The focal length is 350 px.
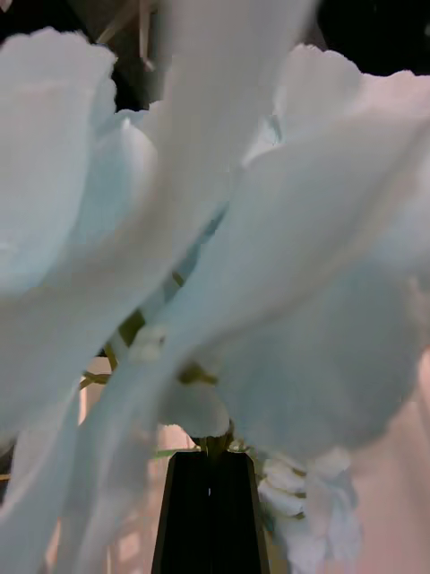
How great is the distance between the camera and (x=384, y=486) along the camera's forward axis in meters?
0.28

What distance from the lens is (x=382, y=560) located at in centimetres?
26.8

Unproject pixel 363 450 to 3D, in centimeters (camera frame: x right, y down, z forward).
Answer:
(12.7, 13.8, 29.5)

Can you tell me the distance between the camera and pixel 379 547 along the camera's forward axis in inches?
10.68

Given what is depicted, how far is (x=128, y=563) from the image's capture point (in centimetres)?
28.0

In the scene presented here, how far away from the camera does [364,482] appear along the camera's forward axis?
0.944ft

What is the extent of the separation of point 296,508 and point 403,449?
11.5cm

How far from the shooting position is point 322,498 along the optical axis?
219mm

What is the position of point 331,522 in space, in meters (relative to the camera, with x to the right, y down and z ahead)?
(0.076, 0.150, 0.221)

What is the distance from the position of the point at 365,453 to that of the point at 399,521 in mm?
51

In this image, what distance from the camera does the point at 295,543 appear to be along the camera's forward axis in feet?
0.75

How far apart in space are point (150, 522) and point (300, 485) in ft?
0.54

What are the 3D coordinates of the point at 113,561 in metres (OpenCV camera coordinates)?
(-0.077, 0.213, 0.269)

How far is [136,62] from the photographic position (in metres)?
1.77

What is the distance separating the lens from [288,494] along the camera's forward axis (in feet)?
0.75
